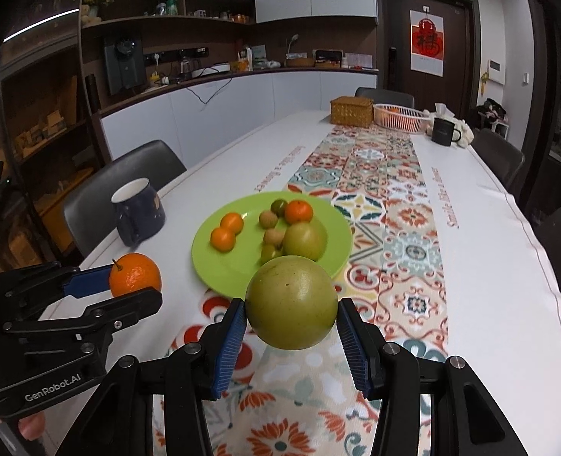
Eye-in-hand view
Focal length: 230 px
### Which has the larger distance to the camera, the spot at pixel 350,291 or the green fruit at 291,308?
the spot at pixel 350,291

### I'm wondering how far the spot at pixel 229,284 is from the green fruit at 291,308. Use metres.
roughly 0.174 m

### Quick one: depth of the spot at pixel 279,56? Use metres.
roughly 1.833 m

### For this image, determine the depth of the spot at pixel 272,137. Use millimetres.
roughly 734 mm

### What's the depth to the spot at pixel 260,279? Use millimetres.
roughly 107 mm

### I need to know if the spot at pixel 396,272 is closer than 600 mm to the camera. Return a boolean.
true

